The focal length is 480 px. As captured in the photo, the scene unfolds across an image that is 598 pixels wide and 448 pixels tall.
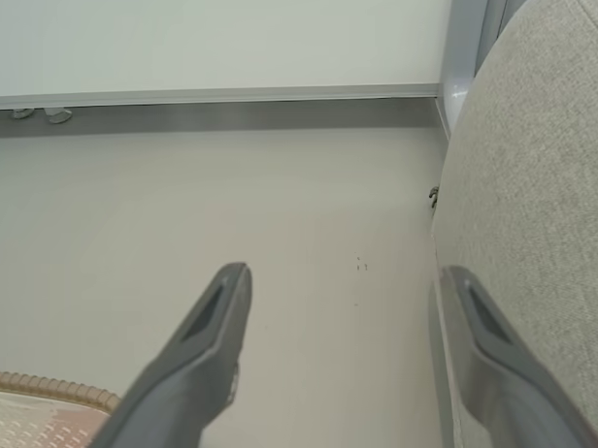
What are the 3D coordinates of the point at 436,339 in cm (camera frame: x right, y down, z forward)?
(13.4, 11.4, 45.5)

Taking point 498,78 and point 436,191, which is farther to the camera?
point 436,191

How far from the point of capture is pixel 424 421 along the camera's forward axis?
40.3 cm

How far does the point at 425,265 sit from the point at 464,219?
0.245 meters

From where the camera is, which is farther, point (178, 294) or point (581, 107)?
point (178, 294)

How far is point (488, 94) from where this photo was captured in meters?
0.270

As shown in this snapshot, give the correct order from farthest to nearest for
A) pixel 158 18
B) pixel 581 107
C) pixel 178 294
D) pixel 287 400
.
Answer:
pixel 158 18
pixel 178 294
pixel 287 400
pixel 581 107

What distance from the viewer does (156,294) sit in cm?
52.0

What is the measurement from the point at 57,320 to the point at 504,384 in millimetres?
525

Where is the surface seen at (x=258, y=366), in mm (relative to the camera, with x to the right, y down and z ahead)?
(-38, 136, 454)

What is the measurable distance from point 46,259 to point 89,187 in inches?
4.73

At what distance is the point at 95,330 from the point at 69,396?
0.216 meters

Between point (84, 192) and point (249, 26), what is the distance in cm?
30.1

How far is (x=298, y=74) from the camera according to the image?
0.631m

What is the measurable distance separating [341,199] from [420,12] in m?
0.243

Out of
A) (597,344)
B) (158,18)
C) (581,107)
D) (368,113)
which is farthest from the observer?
(368,113)

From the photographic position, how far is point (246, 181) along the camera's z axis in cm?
63.2

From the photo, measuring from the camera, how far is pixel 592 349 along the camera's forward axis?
146 millimetres

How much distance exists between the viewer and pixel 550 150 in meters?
0.197

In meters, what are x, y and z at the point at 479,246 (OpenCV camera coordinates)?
(0.095, 0.012, 0.246)

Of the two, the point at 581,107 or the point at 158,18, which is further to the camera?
the point at 158,18

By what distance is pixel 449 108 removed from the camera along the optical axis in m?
0.589

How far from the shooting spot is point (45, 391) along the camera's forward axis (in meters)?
0.294
